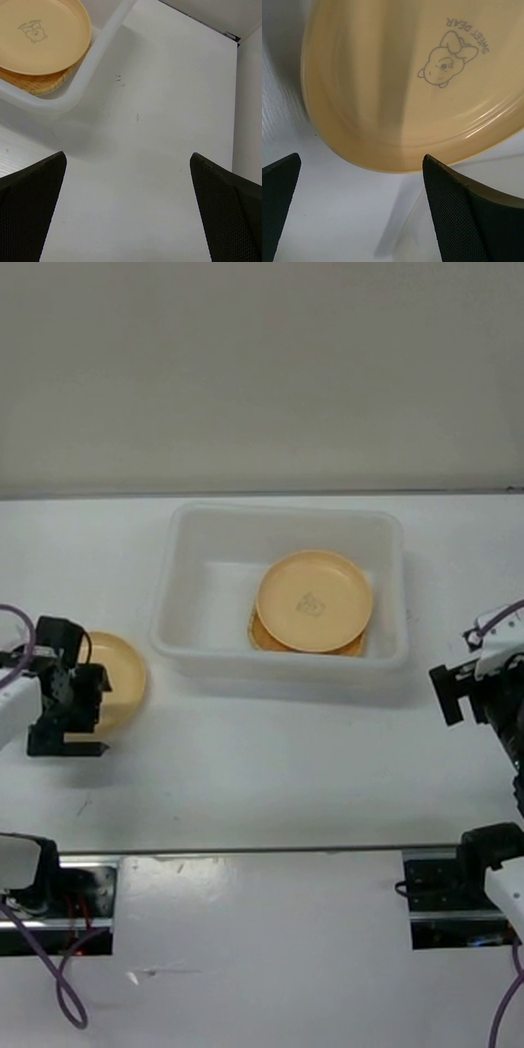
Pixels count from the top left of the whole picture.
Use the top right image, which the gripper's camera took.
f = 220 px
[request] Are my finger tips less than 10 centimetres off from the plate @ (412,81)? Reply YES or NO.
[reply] YES
